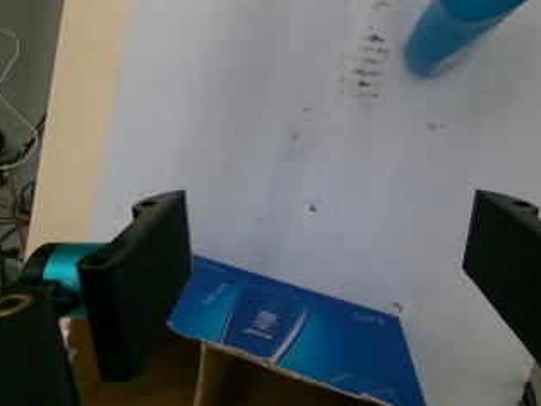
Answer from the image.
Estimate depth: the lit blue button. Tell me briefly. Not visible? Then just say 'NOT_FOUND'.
NOT_FOUND
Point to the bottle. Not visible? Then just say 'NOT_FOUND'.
(454, 26)
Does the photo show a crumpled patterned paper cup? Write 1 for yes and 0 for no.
0
